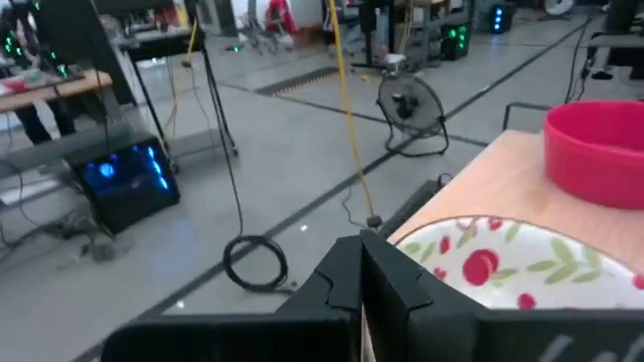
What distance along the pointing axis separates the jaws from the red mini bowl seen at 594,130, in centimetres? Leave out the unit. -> 21.4
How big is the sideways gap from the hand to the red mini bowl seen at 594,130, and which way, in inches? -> right 9.8
